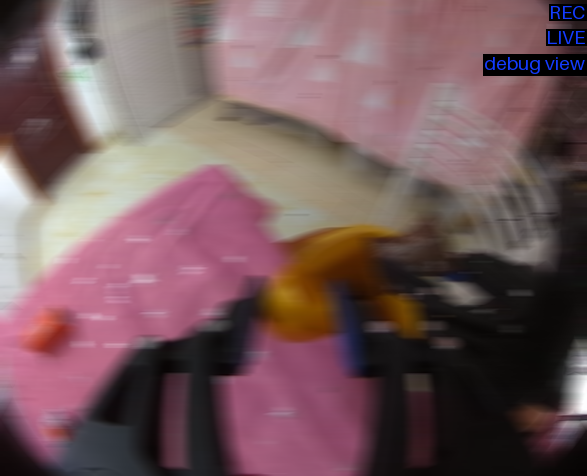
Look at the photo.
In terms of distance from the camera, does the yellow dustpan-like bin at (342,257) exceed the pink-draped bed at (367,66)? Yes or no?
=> No.
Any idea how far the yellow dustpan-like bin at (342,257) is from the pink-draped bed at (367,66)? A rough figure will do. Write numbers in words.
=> One hundred five centimetres.
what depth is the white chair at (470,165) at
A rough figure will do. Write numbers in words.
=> Eighty-six centimetres.
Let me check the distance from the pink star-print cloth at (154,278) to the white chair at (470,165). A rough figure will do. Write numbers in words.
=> One hundred twenty-nine centimetres.
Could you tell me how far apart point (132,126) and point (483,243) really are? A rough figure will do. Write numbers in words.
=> Two hundred eighty-four centimetres.
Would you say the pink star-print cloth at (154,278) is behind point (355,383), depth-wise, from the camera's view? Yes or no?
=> Yes.
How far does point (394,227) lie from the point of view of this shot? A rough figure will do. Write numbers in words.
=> One hundred fifteen centimetres.
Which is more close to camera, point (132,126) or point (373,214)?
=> Point (373,214).
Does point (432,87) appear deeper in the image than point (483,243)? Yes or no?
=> No.
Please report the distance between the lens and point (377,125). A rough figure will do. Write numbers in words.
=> One hundred four centimetres.
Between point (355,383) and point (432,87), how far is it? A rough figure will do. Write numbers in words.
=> One hundred twenty-seven centimetres.
